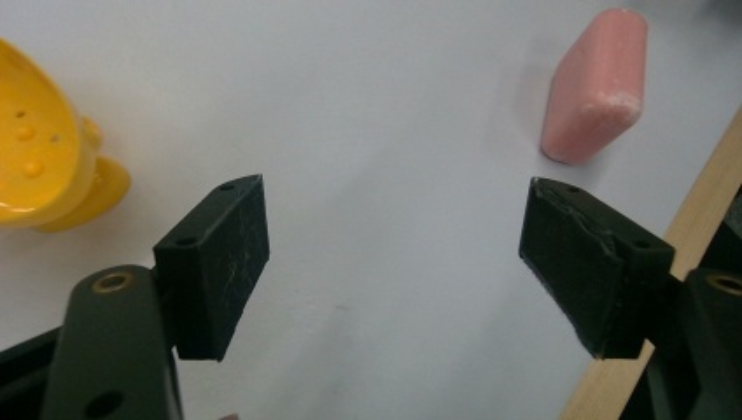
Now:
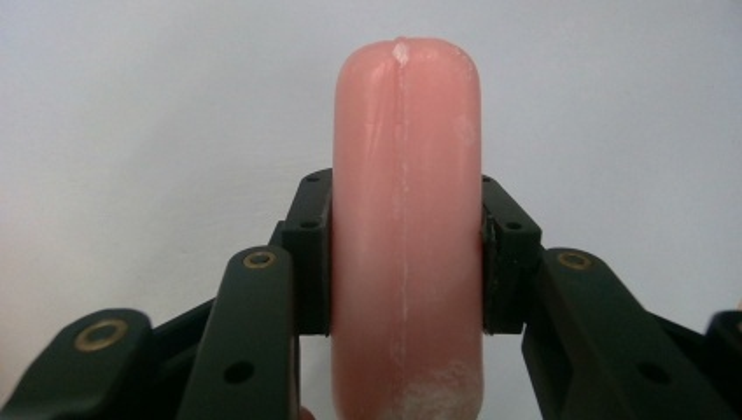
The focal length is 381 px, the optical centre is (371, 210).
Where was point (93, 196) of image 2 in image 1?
[215, 99]
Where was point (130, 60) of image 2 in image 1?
[248, 23]
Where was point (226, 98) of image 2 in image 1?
[311, 51]
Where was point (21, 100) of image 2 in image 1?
[175, 39]
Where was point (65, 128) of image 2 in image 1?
[201, 57]
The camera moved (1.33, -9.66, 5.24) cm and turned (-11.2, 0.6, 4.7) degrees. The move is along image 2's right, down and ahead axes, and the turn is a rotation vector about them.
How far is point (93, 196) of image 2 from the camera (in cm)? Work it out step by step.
Match in image 1: (215, 99)
Lens distortion: small
Without the rotation = (215, 99) rotated by (11.2, -0.6, -4.7) degrees = (185, 27)
Parallax in y = 27 - 196 = -169 px
Pixels from centre = 27 - 210 = -183 px
Depth = (focal length * move down - pixels from centre * move ahead) / parallax = (381 * (-9.66) - (-183) * 5.24) / (-169) = (-3680.46 - (-958.92)) / (-169) = -2721.54 / (-169) = 16.1 cm
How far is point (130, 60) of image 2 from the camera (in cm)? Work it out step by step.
Match in image 1: (248, 23)
Lens distortion: small
Without the rotation = (248, 23) rotated by (11.2, -0.6, -4.7) degrees = (208, -69)
Parallax in y = -69 - 60 = -129 px
Pixels from centre = -69 - 210 = -279 px
Depth = (focal length * move down - pixels from centre * move ahead) / parallax = (381 * (-9.66) - (-279) * 5.24) / (-129) = (-3680.46 - (-1461.96)) / (-129) = -2218.5 / (-129) = 17.2 cm
